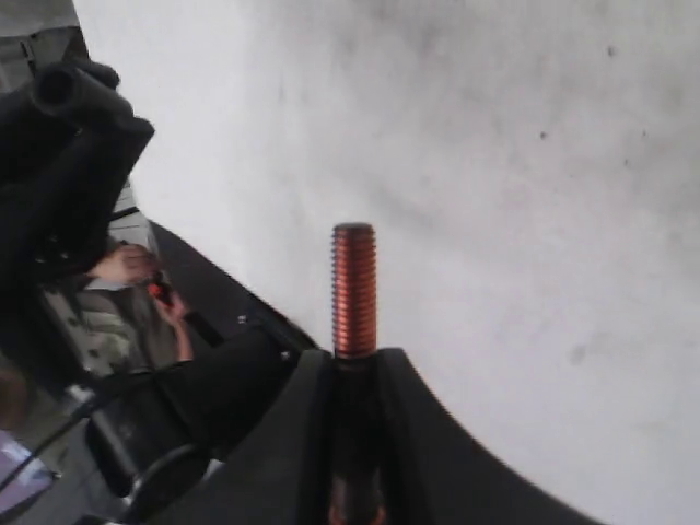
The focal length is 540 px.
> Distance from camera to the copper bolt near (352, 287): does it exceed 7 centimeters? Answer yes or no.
Yes
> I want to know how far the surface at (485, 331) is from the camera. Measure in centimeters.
Approximately 26.3 centimeters
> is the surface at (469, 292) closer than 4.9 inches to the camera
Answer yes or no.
No
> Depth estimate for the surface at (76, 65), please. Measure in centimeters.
Approximately 18.3 centimeters
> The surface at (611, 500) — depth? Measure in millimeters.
Approximately 238 millimeters
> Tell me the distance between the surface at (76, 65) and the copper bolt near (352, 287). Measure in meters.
Approximately 0.139 meters
